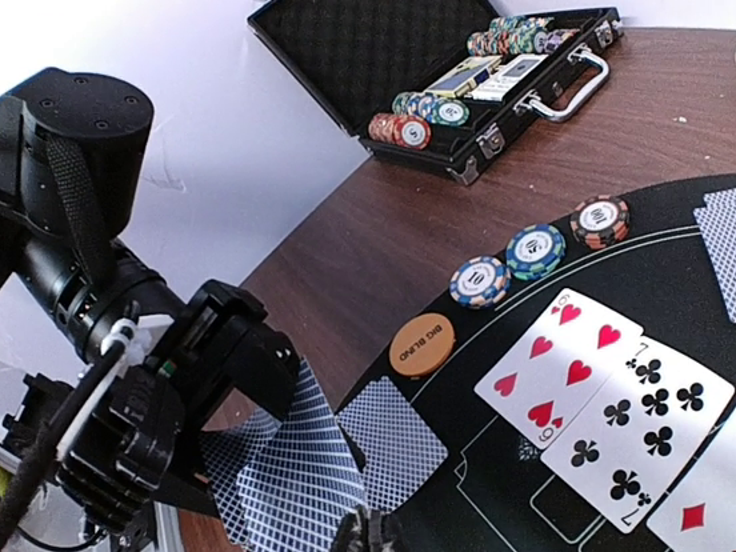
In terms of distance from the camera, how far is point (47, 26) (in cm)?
39.4

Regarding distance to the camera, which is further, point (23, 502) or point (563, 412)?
point (563, 412)

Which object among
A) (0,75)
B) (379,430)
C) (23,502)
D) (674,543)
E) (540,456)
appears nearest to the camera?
(23,502)

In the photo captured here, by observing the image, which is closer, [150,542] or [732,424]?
[732,424]

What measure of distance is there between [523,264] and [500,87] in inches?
9.52

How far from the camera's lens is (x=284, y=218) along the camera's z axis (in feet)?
1.986

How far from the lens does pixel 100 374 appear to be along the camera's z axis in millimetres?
104

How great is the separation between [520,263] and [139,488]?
25.3 cm

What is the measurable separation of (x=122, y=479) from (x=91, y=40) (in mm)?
545

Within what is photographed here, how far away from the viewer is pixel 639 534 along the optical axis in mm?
147

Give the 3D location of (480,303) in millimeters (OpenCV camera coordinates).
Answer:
(73, 18, 288)

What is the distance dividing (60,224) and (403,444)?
0.214 m

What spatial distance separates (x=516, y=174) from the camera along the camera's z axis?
1.206 ft

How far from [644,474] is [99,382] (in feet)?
0.696

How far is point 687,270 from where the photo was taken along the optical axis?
0.212 meters

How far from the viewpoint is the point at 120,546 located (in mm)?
331

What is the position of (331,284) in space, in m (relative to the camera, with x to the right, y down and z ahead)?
(-0.034, 0.008, 0.426)

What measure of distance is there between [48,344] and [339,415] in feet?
1.578

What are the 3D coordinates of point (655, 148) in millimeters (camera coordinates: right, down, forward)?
(217, -98, 286)

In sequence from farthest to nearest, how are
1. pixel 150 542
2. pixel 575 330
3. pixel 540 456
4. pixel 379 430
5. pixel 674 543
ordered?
pixel 150 542 > pixel 379 430 > pixel 575 330 > pixel 540 456 > pixel 674 543

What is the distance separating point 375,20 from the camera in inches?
20.89

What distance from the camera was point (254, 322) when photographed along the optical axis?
188 millimetres
